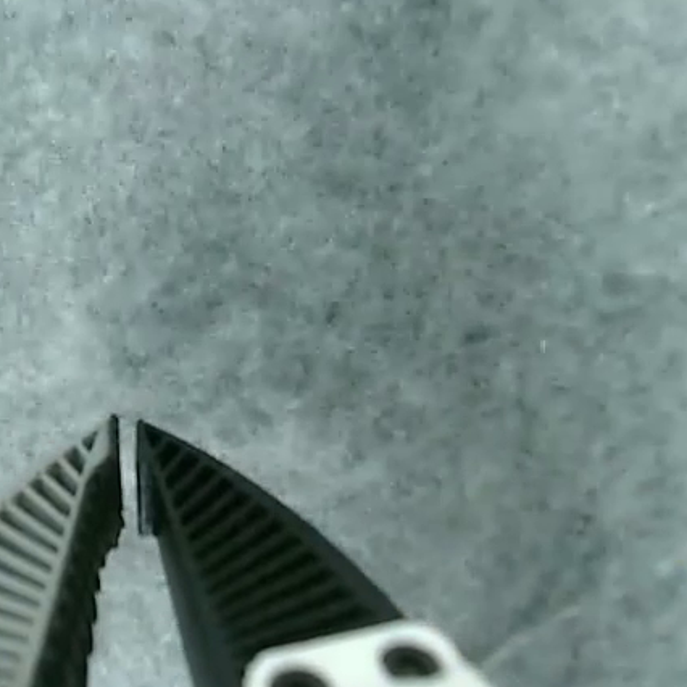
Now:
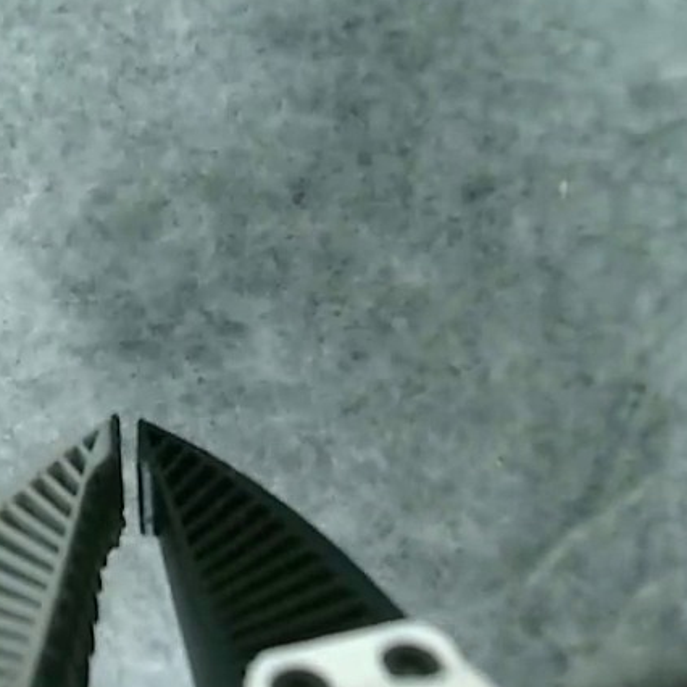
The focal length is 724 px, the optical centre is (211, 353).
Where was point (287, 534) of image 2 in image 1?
on the gripper
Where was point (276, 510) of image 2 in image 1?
on the gripper
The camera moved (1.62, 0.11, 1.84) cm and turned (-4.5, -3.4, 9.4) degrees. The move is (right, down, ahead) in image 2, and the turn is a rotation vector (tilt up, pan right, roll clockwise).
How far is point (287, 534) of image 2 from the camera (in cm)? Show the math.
Match in image 1: it moves with the camera, so can't triangulate
Depth by eye ≈ 9.1 cm
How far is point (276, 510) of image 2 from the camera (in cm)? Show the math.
Match in image 1: it moves with the camera, so can't triangulate
Depth by eye ≈ 9.6 cm
